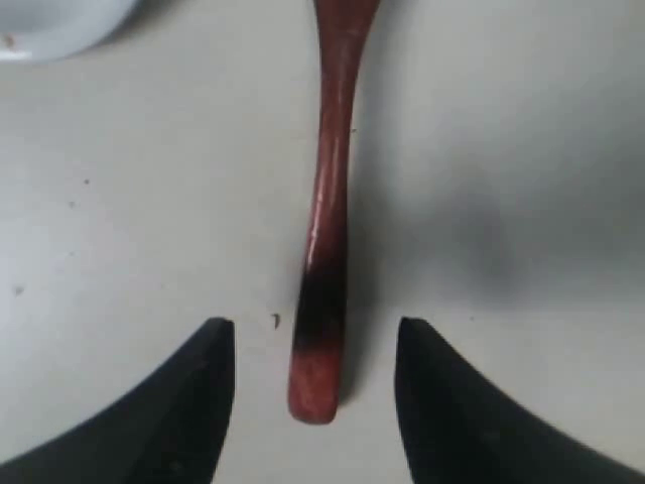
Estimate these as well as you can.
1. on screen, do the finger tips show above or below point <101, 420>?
above
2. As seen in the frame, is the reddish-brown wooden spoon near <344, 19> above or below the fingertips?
above
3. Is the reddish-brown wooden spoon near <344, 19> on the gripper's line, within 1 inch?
no
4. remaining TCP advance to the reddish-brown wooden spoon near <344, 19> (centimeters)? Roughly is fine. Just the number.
3
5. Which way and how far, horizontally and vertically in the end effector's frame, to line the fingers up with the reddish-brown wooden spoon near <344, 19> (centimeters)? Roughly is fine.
right by 1 / up by 8
